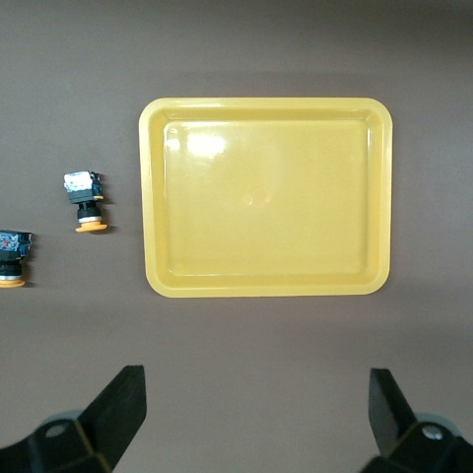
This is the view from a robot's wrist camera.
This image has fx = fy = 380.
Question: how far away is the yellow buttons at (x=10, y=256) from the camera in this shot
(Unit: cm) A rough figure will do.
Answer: 51 centimeters.

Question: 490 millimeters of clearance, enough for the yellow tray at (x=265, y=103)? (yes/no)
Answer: Yes.

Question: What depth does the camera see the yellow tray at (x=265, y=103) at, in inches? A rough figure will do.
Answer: 20 inches.

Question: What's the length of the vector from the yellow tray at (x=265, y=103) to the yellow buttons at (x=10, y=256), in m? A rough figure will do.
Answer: 0.40 meters.

